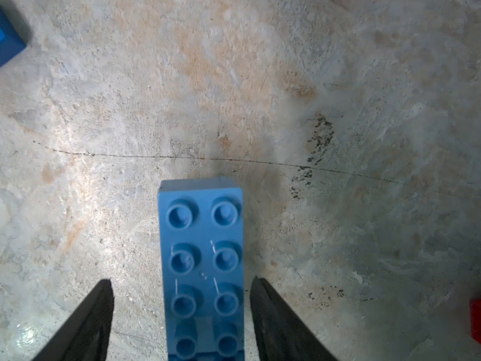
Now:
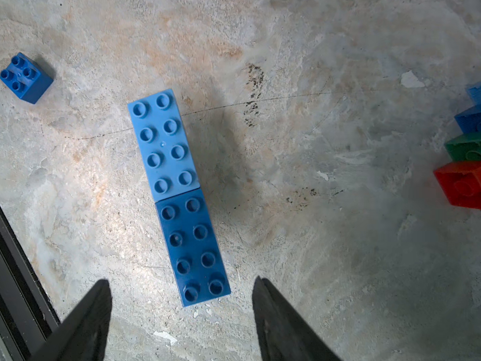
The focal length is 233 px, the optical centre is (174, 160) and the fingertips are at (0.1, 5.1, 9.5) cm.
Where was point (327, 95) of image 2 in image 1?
[398, 185]
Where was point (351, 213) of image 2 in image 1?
[372, 324]
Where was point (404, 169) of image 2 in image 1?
[444, 291]
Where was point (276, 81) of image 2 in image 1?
[346, 149]
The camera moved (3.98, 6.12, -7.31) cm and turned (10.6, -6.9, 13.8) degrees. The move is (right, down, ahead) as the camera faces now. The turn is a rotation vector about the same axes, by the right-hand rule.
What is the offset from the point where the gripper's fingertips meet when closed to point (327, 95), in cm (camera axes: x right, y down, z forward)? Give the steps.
Same point in image 1: (398, 185)
Lens distortion: small
With the camera's turn undone = (398, 185) rotated by (-10.6, 6.9, -13.8) degrees = (469, 169)
Shift in x = 469 - 327 = 142 px
Pixels from centre = 469 - 174 = 295 px
Depth = (focal length × move right - pixels from centre × move ahead) / shift = (233 × 3.98 - 295 × (-7.31)) / 142 = (927.34 - (-2156.45)) / 142 = 3083.79 / 142 = 21.7 cm
Right of the camera ≈ 14.2 cm
Down from the camera ≈ -5.6 cm
Offset = (right, down, depth) - fingertips = (14.2, -5.6, 21.7) - (0.1, 5.1, 9.5) = (14.1, -10.7, 12.2) cm
Would closing now pinch that exact spot? no
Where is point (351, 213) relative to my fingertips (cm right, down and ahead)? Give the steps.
Same point in image 1: (372, 324)
Lens distortion: small
With the camera's turn undone = (372, 324) rotated by (-10.6, 6.9, -13.8) degrees = (519, 354)
Shift in x = 519 - 351 = 168 px
Pixels from centre = 519 - 174 = 345 px
Depth = (focal length × move right - pixels from centre × move ahead) / shift = (233 × 3.98 - 345 × (-7.31)) / 168 = (927.34 - (-2521.95)) / 168 = 3449.29 / 168 = 20.5 cm
Right of the camera ≈ 15.6 cm
Down from the camera ≈ 4.4 cm
Offset = (right, down, depth) - fingertips = (15.6, 4.4, 20.5) - (0.1, 5.1, 9.5) = (15.5, -0.7, 11.0) cm
Would closing now pinch that exact spot? no
